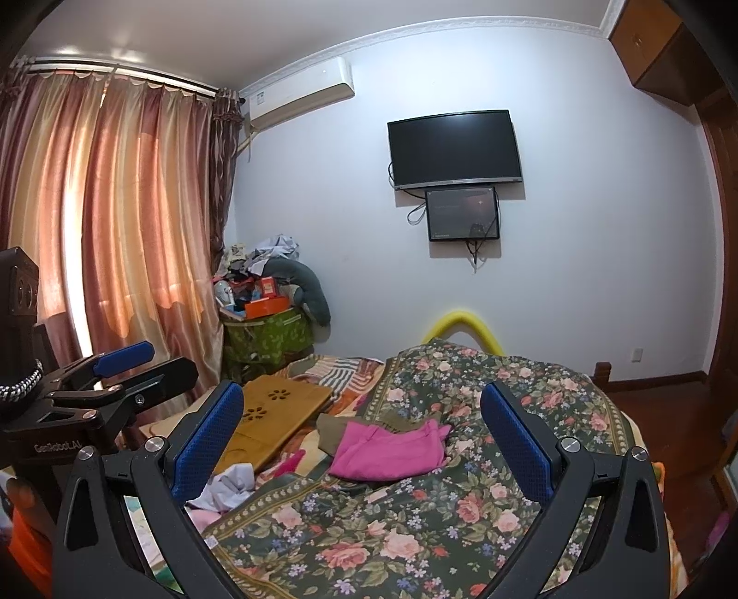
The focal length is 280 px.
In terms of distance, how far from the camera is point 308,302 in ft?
5.953

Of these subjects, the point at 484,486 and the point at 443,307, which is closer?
the point at 484,486

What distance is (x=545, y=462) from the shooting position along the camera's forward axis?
62 millimetres

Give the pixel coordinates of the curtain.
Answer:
(115, 230)

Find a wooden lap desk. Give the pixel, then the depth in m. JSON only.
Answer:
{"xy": [271, 414], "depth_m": 0.807}

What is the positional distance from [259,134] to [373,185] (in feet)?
3.693

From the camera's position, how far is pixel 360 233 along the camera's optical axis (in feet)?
5.680

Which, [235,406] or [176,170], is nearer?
[235,406]

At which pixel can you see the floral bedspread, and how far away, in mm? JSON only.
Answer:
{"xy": [415, 530], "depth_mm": 312}

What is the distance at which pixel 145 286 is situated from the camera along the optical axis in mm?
1302

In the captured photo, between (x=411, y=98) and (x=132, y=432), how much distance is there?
2.419m

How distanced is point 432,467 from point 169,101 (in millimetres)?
2468

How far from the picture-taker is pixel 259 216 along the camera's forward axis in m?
2.021

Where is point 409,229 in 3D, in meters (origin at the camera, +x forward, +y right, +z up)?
(1.609, 0.287, 0.444)

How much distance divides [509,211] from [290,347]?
151.4cm

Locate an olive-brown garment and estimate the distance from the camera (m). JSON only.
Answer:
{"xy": [330, 430], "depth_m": 0.660}

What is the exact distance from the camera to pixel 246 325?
5.311 ft

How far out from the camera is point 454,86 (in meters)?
1.272

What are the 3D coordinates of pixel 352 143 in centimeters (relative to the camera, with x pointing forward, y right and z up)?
(161.7, -5.1, 103.5)

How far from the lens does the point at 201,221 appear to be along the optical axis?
1.720 m
